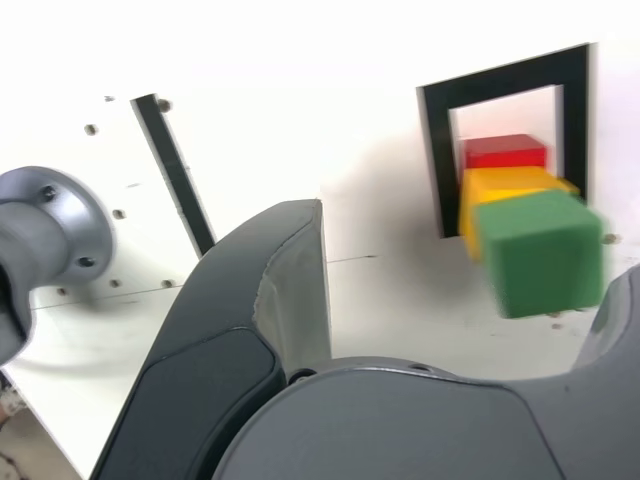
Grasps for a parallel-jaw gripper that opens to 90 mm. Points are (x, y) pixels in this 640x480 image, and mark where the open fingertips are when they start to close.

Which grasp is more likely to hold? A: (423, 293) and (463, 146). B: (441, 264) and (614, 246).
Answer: B

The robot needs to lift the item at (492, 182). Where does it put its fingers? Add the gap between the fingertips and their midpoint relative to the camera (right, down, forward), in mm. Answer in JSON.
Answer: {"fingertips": [[454, 289], [615, 183]], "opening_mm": 84, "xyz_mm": [100, 0, 185]}

